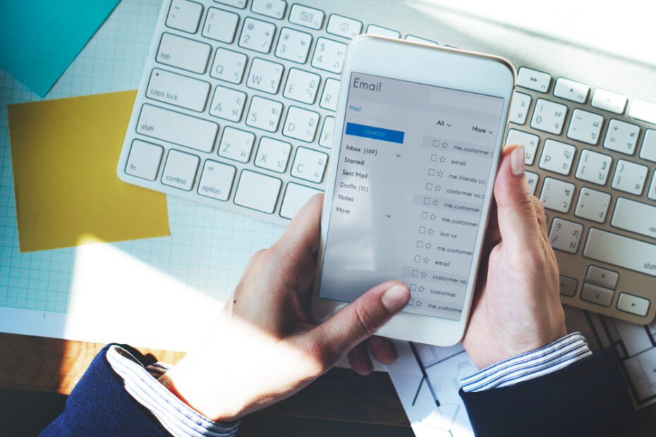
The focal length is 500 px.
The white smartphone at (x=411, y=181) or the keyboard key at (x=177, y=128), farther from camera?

The keyboard key.

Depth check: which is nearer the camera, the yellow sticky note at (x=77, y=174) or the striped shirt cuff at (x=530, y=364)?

The striped shirt cuff.

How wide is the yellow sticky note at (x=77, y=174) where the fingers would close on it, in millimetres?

Roughly 82 millimetres.

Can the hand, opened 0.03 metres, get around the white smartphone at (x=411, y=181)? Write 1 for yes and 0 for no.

0

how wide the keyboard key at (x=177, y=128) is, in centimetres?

Roughly 4.0 centimetres.

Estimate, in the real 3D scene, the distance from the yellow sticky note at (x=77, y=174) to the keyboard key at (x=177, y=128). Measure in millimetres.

Roughly 62 millimetres.

